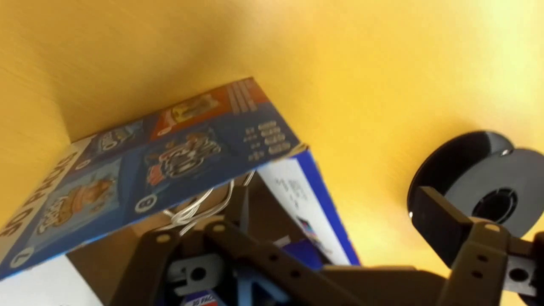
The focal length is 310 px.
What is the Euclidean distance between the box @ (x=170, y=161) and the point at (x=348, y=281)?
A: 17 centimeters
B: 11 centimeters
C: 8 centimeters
A
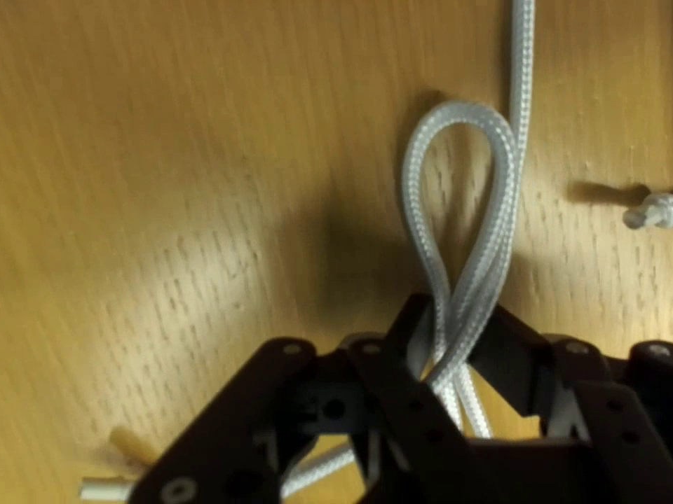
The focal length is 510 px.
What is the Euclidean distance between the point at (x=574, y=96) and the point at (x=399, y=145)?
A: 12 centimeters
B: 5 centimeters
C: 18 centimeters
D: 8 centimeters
B
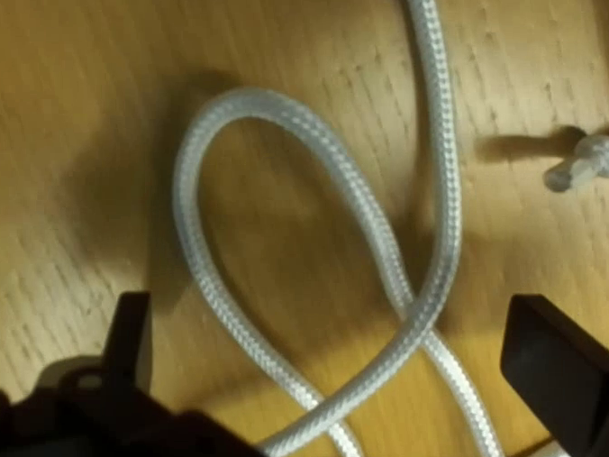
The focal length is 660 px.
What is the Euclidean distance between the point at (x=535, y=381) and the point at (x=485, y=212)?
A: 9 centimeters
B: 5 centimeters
B
